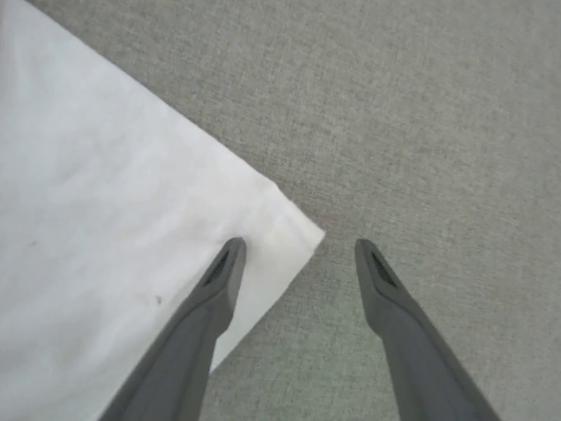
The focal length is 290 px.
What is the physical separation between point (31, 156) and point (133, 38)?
0.056m

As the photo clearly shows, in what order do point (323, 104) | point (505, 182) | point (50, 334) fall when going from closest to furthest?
point (50, 334) → point (323, 104) → point (505, 182)

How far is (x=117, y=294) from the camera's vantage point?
0.106 meters

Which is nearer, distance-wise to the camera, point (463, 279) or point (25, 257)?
point (25, 257)

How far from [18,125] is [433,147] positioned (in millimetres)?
173

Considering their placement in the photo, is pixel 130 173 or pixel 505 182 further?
pixel 505 182

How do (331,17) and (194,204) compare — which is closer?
(194,204)

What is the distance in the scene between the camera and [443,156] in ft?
0.480

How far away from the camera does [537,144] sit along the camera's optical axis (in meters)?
0.166

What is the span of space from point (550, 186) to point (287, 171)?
172 millimetres

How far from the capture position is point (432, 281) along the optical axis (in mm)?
143

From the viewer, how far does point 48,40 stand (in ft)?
0.343

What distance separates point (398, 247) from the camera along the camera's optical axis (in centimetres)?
13.8

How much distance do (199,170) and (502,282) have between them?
17.3cm

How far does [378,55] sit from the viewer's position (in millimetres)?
139

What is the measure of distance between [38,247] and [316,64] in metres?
0.129

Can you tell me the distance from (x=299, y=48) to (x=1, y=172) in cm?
12.1

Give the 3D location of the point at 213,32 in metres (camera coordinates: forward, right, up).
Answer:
(0.119, -0.028, 0.073)

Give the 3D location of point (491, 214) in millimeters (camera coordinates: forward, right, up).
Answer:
(154, 118, -3)

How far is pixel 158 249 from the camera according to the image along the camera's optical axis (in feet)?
0.358

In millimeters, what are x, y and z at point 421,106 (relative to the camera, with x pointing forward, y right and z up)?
(144, 72, 54)

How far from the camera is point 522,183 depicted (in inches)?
6.37

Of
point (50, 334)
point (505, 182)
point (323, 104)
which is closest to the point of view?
point (50, 334)
